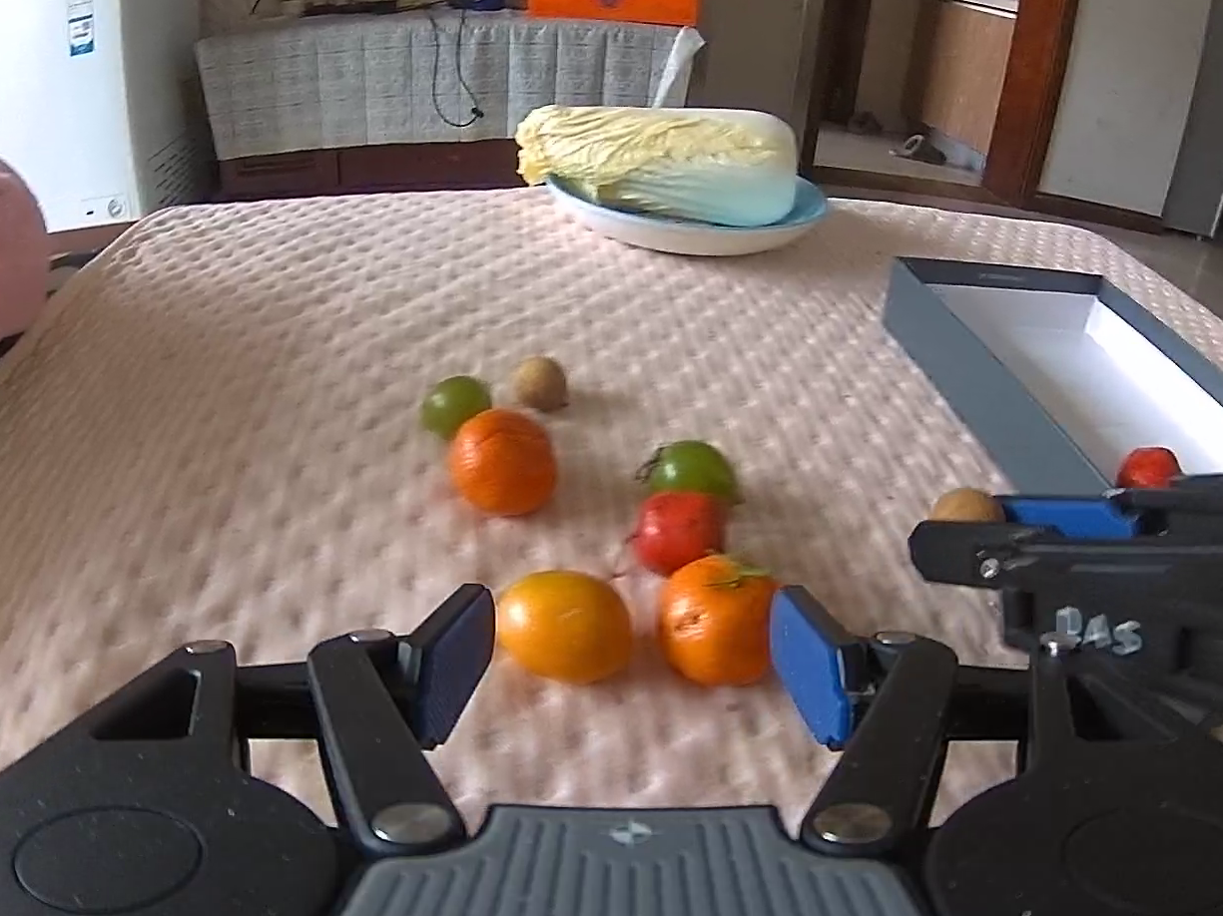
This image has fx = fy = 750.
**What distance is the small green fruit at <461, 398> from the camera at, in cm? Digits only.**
28.9

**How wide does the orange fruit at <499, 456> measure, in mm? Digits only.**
38

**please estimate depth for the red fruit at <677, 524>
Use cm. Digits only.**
23.3

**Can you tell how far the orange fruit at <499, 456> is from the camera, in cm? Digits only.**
25.1

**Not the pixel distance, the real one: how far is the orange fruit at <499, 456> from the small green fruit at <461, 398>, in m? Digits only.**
0.049

